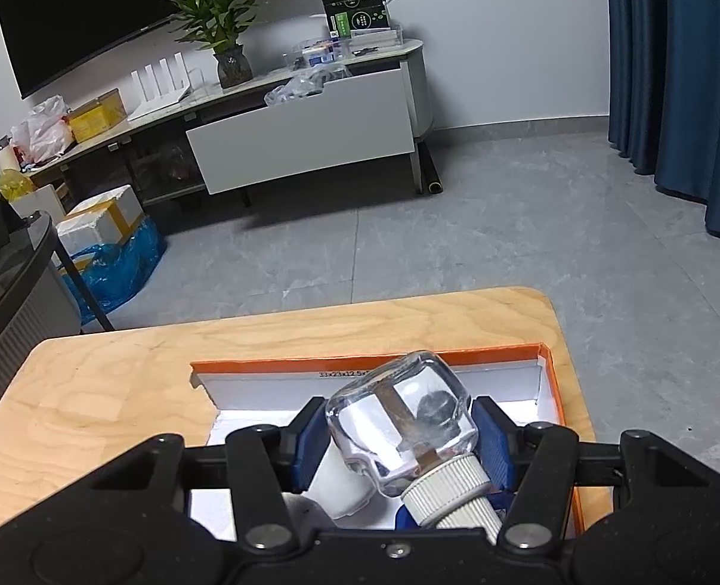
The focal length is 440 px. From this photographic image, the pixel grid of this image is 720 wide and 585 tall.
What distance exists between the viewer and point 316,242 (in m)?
1.276

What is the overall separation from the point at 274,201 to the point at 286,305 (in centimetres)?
61.3

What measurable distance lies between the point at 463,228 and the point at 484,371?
96.8 centimetres

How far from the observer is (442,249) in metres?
1.117

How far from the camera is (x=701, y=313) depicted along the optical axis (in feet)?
2.446

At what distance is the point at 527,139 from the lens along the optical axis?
1.577 meters

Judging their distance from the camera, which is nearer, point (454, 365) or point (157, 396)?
point (454, 365)

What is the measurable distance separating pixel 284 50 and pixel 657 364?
1505 mm

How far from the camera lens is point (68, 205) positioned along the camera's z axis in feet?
4.424

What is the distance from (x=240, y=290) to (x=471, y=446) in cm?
111.1

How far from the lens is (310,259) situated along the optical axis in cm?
121.3

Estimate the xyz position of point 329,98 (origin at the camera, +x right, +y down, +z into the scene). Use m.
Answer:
(-0.086, -0.505, 1.086)

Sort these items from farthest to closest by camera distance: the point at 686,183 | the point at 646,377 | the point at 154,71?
the point at 154,71 → the point at 686,183 → the point at 646,377

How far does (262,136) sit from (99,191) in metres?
0.702

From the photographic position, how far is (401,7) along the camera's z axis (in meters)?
1.312

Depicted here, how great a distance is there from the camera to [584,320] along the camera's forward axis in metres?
0.819

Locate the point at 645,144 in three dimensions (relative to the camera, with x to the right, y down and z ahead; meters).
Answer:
(0.907, -0.488, 1.165)

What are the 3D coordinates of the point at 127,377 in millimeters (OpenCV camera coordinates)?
(-223, 79, 377)

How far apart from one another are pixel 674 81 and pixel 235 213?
1.499 meters

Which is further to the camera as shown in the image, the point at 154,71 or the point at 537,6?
the point at 154,71

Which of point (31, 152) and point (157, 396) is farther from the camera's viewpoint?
point (31, 152)

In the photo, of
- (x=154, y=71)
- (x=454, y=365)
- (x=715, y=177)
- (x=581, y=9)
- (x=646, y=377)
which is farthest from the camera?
(x=154, y=71)

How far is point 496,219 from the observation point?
117.3 cm
